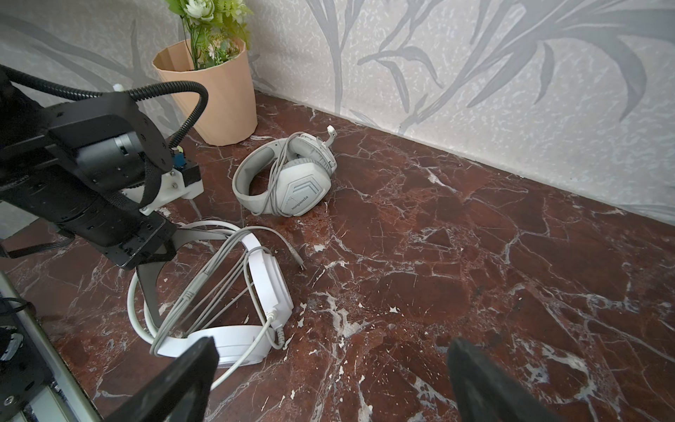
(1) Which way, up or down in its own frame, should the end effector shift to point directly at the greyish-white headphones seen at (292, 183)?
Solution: down
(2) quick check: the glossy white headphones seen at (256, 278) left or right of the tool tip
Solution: left
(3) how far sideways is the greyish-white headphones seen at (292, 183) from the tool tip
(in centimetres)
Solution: left: 5.8 cm
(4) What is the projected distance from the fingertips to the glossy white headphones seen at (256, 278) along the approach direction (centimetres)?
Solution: about 16.1 cm
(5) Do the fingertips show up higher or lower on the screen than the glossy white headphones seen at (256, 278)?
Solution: lower
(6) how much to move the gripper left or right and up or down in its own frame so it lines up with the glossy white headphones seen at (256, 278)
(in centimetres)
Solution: left: 8.4 cm, down: 10.7 cm
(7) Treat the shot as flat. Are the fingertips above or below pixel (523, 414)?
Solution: above
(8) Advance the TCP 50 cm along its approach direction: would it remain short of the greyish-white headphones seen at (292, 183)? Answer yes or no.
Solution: no
